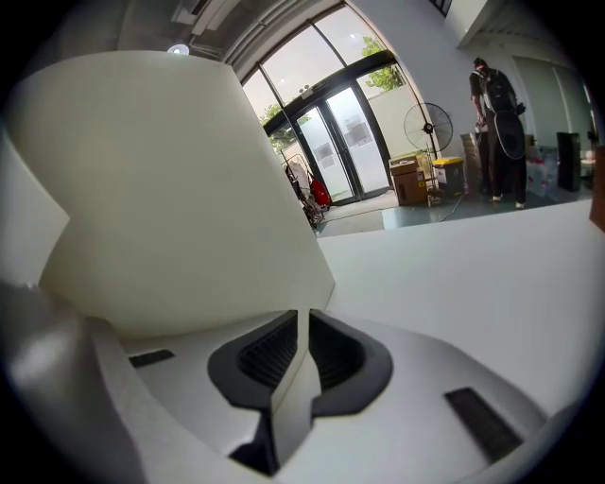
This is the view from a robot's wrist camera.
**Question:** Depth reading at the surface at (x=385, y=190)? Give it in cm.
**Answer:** around 270 centimetres

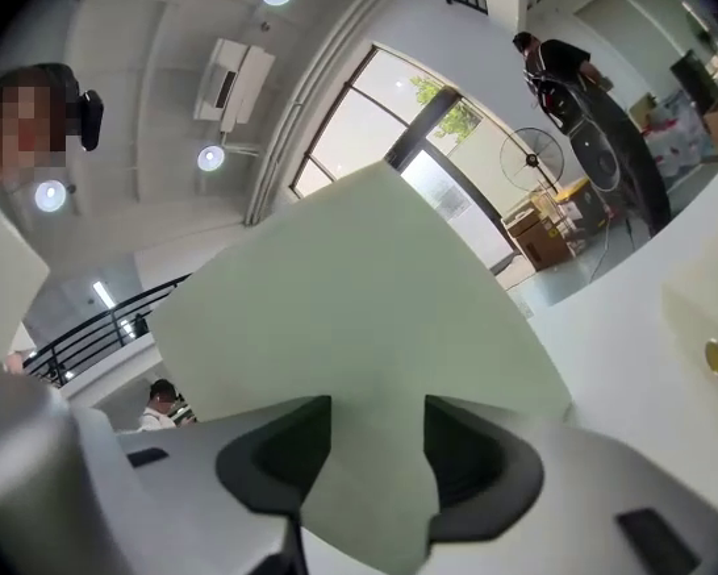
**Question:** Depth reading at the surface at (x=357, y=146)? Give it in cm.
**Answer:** around 331 centimetres

